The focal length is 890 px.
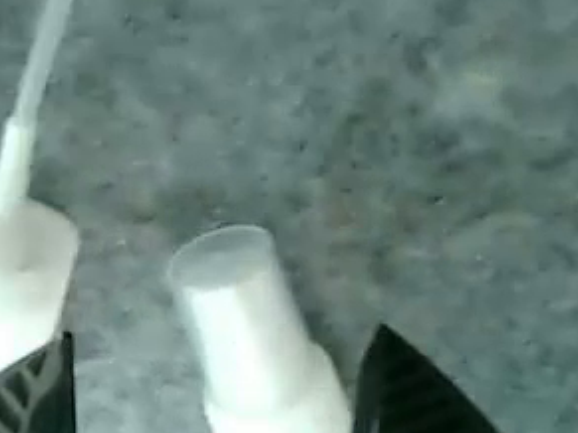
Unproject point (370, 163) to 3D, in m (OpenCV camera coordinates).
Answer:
(0.013, -0.008, 0.145)

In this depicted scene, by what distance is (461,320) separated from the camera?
0.16 meters

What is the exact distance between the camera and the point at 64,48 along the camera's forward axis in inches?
5.04

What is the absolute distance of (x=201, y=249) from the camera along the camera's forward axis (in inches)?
5.64

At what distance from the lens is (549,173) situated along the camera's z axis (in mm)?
151

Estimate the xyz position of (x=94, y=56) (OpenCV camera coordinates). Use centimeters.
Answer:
(-2.8, -2.3, 12.9)

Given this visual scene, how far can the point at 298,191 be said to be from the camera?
145mm

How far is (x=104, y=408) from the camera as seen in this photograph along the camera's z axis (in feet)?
0.51

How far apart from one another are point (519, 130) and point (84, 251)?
7.1 centimetres

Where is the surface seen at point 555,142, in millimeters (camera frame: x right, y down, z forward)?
(41, -11, 149)

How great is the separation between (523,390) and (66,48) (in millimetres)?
102

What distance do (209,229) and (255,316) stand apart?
1.6 cm

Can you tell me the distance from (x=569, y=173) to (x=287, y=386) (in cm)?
5.7

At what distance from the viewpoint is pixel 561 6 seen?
14.0cm

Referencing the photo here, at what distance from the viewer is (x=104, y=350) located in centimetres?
15.1

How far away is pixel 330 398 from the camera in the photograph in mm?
149

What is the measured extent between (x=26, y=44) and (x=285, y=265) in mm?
55
